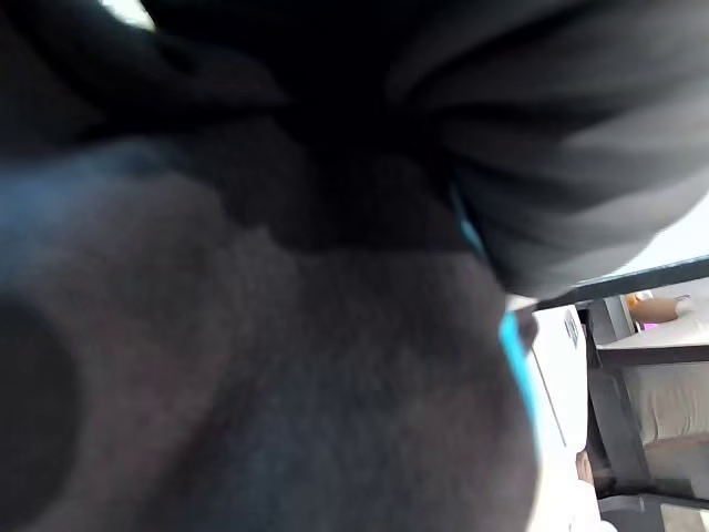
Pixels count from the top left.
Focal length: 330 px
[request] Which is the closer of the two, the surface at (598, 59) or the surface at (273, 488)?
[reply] the surface at (598, 59)
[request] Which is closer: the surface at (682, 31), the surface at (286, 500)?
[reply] the surface at (682, 31)
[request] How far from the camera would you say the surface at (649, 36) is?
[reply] about 6.3 cm
